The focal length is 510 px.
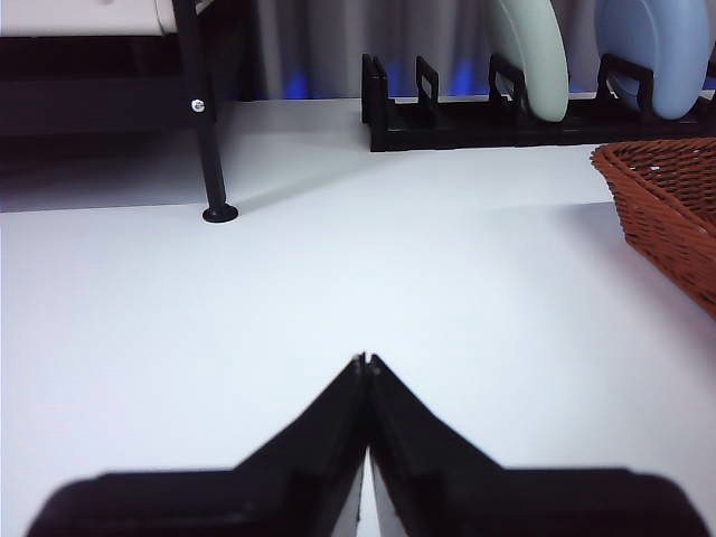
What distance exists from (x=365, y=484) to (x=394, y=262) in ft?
0.601

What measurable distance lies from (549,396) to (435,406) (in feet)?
0.200

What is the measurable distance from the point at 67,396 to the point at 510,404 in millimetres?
231

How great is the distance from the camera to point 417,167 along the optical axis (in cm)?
52.7

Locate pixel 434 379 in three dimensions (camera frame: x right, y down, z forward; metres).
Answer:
(0.037, 0.060, 0.277)

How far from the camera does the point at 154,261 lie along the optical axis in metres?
0.377

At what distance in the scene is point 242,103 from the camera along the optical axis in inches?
28.15

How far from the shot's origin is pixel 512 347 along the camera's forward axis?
11.75 inches

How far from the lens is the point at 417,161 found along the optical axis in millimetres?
539

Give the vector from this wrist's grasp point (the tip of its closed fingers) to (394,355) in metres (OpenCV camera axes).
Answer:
(0.016, 0.023, 0.161)

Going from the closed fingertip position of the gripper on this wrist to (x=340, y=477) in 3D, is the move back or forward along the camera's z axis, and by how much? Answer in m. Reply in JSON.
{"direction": "back", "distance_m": 0.044}

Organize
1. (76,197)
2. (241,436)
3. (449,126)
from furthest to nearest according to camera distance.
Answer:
(449,126) > (76,197) > (241,436)

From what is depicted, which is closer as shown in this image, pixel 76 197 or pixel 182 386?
pixel 182 386

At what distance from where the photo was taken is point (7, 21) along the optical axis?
0.333 m

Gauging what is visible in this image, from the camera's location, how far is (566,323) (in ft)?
1.040

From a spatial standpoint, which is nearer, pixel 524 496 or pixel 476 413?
pixel 524 496

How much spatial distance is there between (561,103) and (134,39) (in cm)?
40.7

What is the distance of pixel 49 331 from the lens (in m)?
0.311

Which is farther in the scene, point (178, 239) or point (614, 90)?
point (614, 90)

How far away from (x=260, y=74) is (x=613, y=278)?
1.817ft

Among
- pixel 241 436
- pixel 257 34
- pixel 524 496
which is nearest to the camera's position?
pixel 524 496

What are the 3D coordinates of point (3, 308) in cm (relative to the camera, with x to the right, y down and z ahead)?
(-23.4, 2.5, 32.9)

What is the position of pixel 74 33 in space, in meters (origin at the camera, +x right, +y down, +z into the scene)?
(-0.198, -0.161, 0.346)

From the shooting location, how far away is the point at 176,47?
1.220 feet

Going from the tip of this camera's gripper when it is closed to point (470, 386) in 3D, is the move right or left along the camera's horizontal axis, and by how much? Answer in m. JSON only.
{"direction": "right", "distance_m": 0.056}

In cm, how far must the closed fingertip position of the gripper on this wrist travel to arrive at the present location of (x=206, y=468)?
13.9

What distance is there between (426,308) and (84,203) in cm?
32.5
